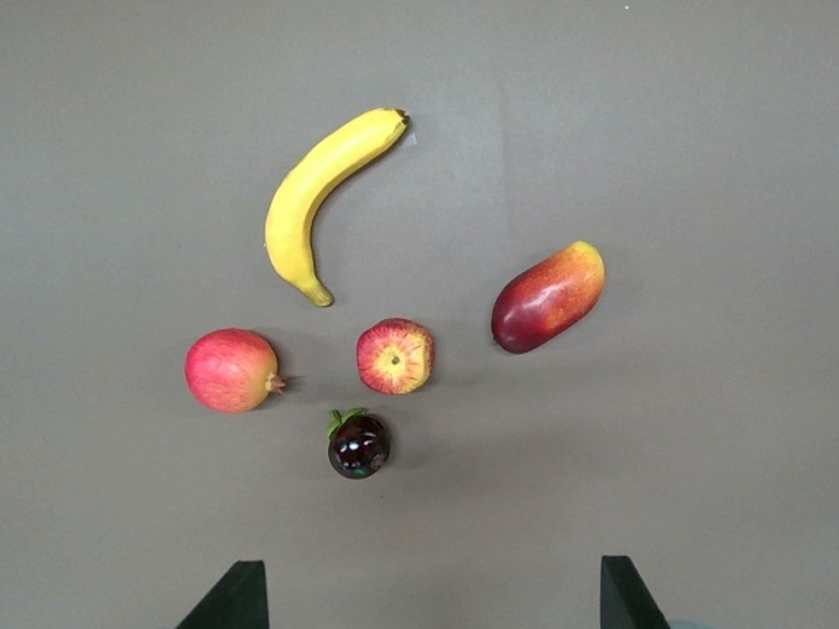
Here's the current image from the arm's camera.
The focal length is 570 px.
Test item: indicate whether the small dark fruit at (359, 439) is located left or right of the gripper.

left

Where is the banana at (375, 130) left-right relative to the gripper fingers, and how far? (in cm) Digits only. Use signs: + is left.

7.4

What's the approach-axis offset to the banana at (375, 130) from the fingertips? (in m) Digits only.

0.340

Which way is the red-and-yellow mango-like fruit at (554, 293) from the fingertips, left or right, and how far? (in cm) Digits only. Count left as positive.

-8.0

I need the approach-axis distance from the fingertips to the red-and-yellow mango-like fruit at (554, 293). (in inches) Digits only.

13.4

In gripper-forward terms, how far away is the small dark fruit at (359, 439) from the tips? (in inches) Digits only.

14.0

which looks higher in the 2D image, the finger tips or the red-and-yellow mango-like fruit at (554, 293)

the red-and-yellow mango-like fruit at (554, 293)

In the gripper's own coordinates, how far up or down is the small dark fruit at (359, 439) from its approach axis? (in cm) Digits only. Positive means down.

4.5

